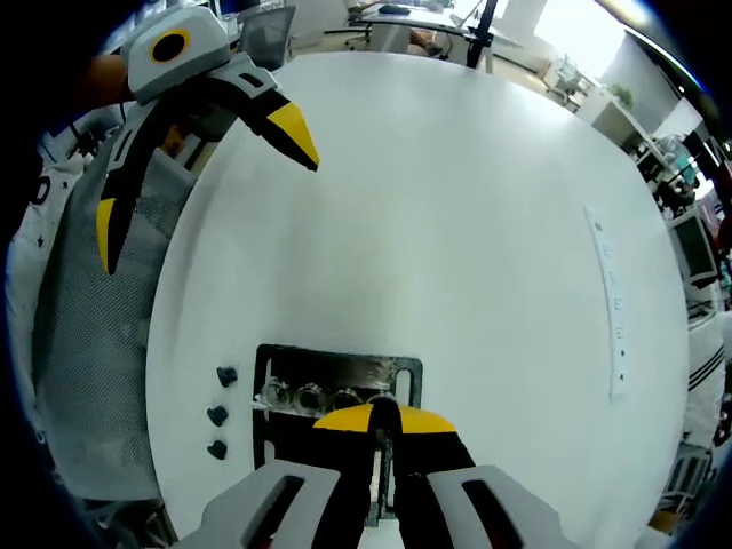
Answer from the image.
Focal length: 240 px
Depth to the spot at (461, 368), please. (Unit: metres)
About 0.196 metres
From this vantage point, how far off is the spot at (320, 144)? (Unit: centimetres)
About 25.8 centimetres
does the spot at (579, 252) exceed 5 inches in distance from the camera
Yes
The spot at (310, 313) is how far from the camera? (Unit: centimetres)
About 20.0 centimetres
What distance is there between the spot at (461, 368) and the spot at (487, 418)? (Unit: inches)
About 2.2 inches
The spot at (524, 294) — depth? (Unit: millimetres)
About 219 millimetres
